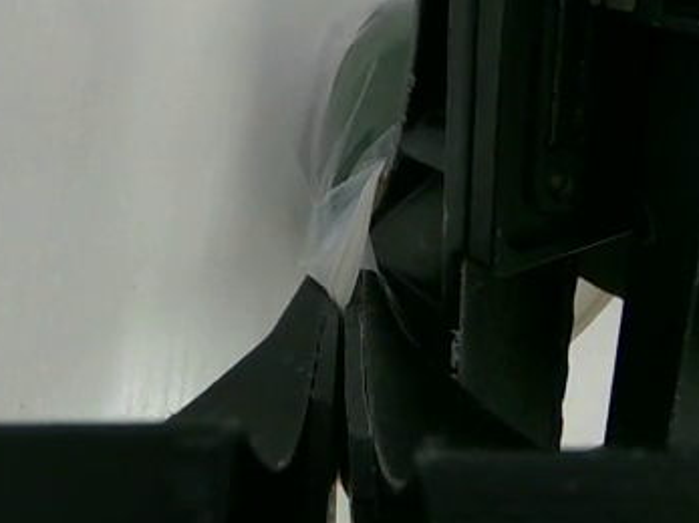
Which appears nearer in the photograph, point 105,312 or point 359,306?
point 359,306

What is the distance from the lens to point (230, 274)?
20.1 cm

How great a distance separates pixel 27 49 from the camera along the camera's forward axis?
0.575 feet

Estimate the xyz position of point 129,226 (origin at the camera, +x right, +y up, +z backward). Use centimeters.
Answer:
(-5.3, 0.9, -18.8)

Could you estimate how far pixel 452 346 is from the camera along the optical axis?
12.1 cm

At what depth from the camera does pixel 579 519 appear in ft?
0.11

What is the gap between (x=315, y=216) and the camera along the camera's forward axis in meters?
0.21

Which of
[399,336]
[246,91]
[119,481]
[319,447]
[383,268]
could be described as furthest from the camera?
[246,91]

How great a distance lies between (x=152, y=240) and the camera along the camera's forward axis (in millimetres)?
191

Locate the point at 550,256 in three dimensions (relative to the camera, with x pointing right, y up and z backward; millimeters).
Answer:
(28, 1, -110)

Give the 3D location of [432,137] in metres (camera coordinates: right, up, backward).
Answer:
(0.013, 0.020, -0.126)

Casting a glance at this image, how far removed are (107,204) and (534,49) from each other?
12.1cm

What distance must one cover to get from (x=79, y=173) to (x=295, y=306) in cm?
8.6

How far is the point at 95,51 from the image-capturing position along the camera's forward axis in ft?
0.60

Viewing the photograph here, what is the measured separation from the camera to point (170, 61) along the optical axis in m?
0.19

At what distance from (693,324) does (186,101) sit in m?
0.13

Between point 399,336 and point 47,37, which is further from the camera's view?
point 47,37

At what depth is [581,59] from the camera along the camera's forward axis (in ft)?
0.32

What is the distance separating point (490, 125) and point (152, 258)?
0.11 meters

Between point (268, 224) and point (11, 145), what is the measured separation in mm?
65

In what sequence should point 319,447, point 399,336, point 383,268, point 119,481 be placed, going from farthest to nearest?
1. point 383,268
2. point 399,336
3. point 319,447
4. point 119,481

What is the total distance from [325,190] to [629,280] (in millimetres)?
108
